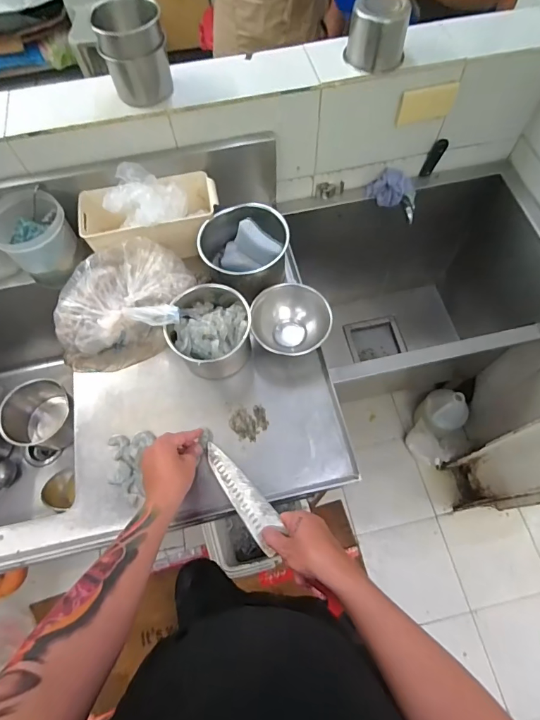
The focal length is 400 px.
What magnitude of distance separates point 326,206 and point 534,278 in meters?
0.568

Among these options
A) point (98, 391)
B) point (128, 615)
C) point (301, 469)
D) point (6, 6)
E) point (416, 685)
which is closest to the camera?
point (416, 685)

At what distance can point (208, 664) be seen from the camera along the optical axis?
37.5 cm

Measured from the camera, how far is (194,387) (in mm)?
783

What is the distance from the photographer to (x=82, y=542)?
0.669 meters

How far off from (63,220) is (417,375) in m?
1.250

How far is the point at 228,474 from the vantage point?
0.692 m

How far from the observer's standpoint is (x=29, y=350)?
4.181ft

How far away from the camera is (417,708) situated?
0.395 m

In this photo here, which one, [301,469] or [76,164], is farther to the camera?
[76,164]

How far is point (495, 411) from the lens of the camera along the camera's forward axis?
50.53 inches

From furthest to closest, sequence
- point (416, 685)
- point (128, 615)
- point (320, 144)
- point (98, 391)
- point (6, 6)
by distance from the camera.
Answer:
1. point (6, 6)
2. point (320, 144)
3. point (98, 391)
4. point (128, 615)
5. point (416, 685)

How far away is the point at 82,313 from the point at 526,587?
161.3 cm

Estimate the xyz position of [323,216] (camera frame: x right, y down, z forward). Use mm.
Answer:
(141, -375, 1039)

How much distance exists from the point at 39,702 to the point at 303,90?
951mm

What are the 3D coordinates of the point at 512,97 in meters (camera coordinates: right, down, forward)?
(0.527, -0.569, 0.861)

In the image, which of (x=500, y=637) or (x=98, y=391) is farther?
(x=500, y=637)

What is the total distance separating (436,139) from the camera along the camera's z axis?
0.912 m

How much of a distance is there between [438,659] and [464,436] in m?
1.167

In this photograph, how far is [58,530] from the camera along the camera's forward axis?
0.678m

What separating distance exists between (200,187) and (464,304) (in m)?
0.913

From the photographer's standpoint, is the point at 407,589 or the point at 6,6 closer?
the point at 407,589

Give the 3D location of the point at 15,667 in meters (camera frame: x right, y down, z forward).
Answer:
(-0.235, 0.284, 0.366)
